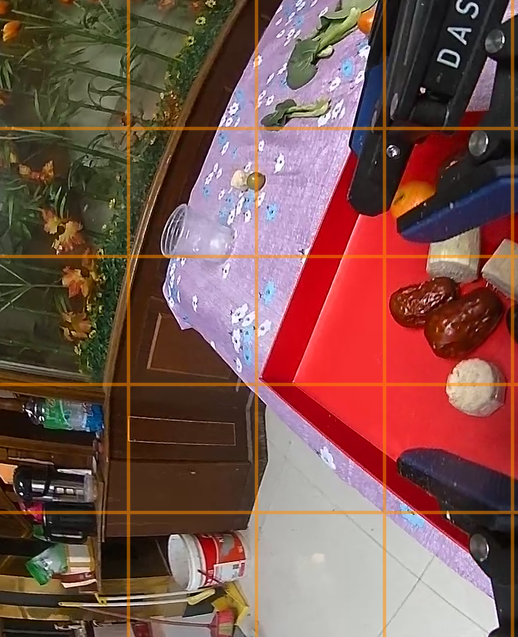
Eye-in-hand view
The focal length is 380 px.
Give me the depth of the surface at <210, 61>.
roughly 1.19 metres
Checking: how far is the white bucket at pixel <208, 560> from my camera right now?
roughly 1.48 metres
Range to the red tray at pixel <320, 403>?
roughly 0.28 metres
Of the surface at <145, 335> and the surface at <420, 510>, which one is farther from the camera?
the surface at <145, 335>
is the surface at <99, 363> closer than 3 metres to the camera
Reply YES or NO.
YES
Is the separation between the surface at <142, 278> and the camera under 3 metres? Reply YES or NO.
YES
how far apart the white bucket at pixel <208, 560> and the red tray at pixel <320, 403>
roughly 1.62 metres
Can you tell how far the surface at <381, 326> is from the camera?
roughly 0.25 metres
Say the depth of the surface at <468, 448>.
roughly 0.17 metres
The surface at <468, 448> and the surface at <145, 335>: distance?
roughly 1.32 metres
